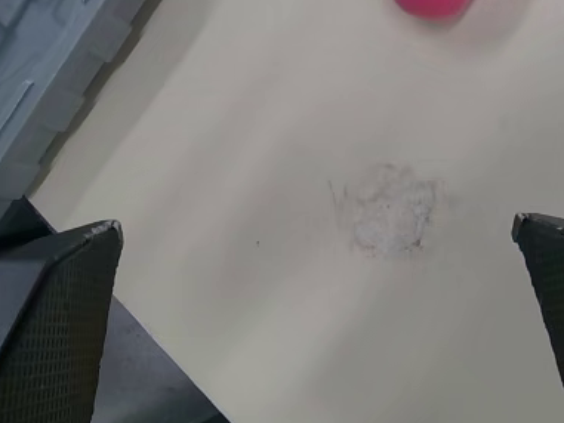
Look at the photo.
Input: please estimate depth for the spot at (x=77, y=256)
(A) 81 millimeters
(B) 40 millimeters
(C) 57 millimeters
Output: A
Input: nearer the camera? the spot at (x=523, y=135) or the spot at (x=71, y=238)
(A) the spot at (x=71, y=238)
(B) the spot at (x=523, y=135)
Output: A
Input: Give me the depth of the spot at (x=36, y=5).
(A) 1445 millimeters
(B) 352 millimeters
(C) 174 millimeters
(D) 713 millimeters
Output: C
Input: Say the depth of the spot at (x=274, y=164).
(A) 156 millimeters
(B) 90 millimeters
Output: A
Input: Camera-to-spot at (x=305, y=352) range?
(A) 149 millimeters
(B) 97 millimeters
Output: A
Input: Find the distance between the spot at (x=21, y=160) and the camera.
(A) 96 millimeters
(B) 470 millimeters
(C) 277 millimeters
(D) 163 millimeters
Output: D
